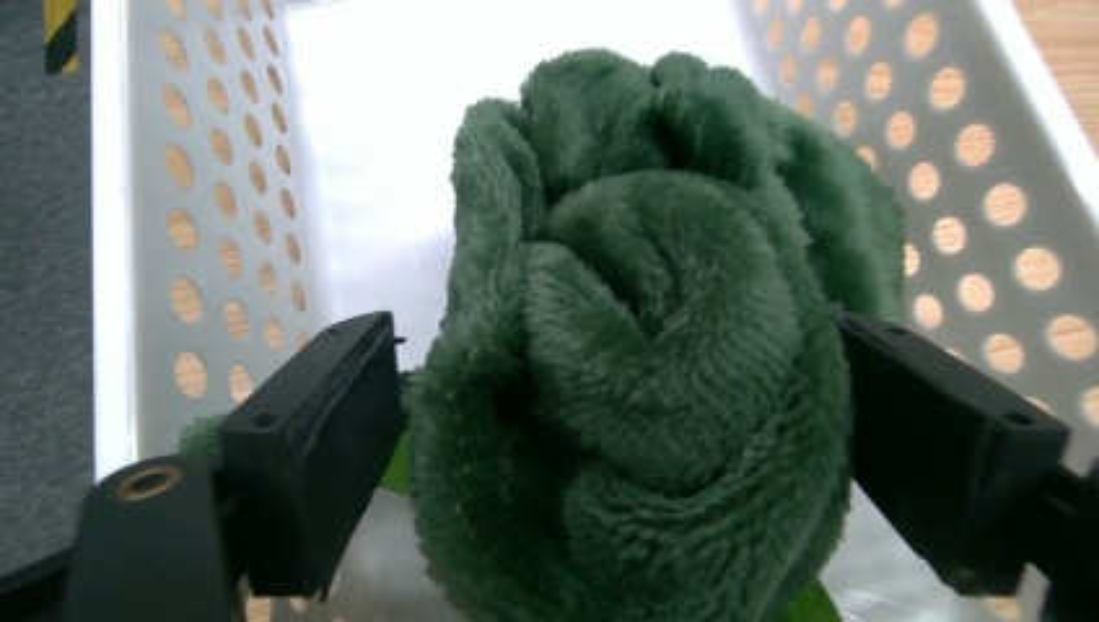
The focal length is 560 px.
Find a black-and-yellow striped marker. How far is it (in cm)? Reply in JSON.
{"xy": [63, 63], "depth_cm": 87.6}
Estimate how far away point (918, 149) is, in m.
0.130
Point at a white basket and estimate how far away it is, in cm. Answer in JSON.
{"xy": [281, 107], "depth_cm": 16.8}
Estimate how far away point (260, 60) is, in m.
0.160
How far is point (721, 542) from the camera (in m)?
0.061
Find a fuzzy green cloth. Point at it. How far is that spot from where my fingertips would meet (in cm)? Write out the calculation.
Where the fingertips would meet: at (597, 348), depth ≈ 11.4 cm
Fuzzy green cloth: at (628, 400), depth ≈ 6.5 cm
Ahead = object depth - fingertip depth = 6.5 - 11.4 = -4.9 cm
Right of the fingertips ≈ -0.1 cm
Down from the fingertips ≈ 0.3 cm
Straight-line distance = √(ahead² + right² + down²) = √((-4.9)² + (-0.1)² + 0.3²) = 4.9 cm
